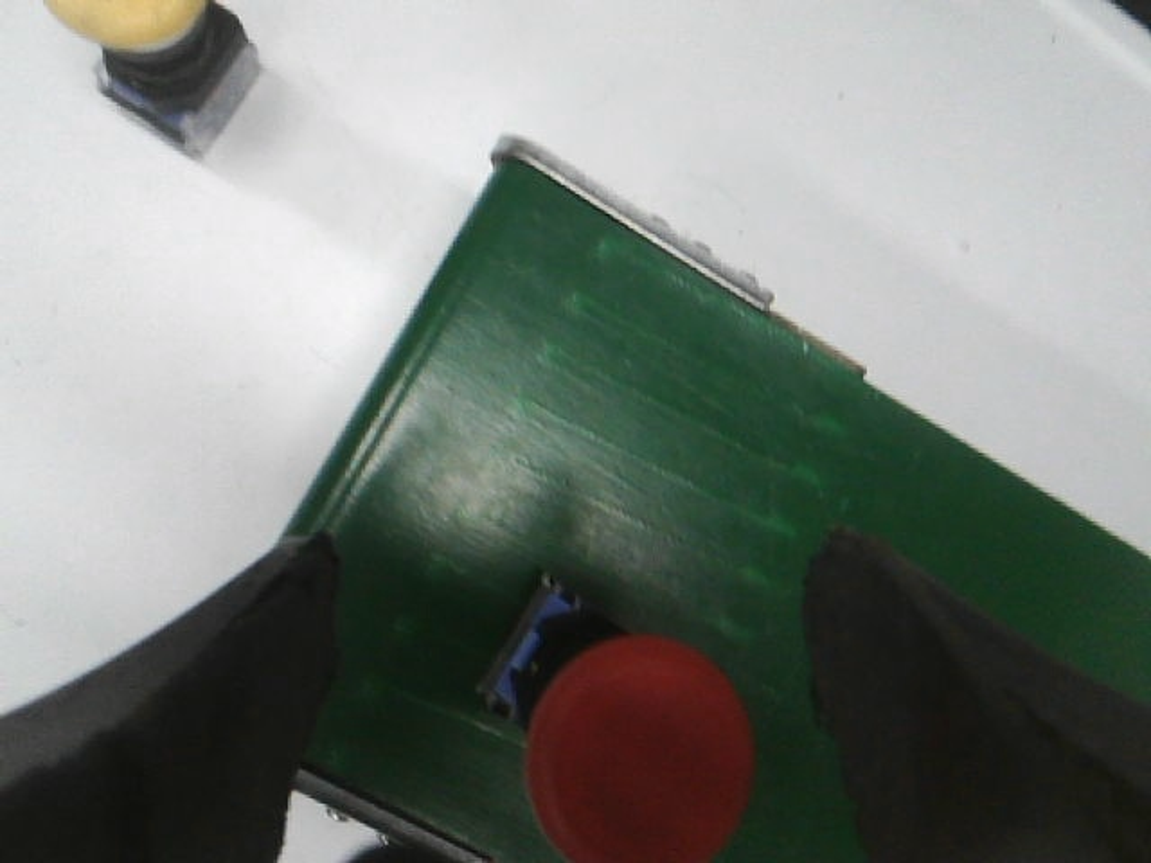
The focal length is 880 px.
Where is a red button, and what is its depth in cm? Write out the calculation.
Location: (641, 747)
Endpoints: (529, 749), (752, 749)
Size in pixels = 752 - 529 = 223 px
Actual size ≈ 4.1 cm
Depth = focal length * actual size / size in pixels = 880 * 4.1 / 223 = 16.2 cm
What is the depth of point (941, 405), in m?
0.321
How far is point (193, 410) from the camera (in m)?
0.271
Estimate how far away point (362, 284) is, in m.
0.283
